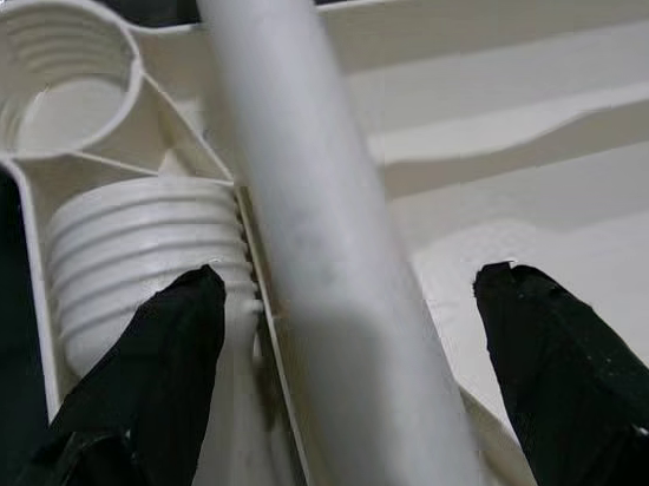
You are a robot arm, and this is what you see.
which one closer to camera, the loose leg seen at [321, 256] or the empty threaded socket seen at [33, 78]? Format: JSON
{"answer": "loose leg"}
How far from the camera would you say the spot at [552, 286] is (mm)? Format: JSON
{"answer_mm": 86}
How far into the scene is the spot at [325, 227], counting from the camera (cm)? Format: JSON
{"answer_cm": 10.5}
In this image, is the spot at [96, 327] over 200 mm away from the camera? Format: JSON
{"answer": false}
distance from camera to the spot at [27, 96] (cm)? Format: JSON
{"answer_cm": 14.3}
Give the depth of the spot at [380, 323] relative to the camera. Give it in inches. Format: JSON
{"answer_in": 3.9}
